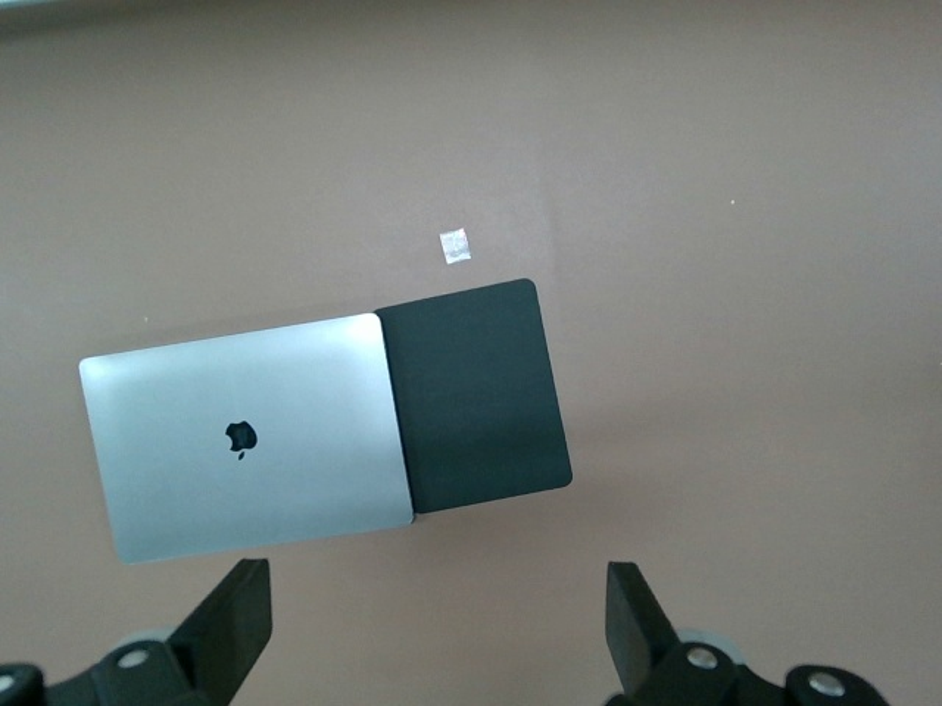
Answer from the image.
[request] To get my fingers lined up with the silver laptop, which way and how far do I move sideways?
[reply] 212 millimeters left
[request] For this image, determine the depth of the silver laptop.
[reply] around 549 millimeters
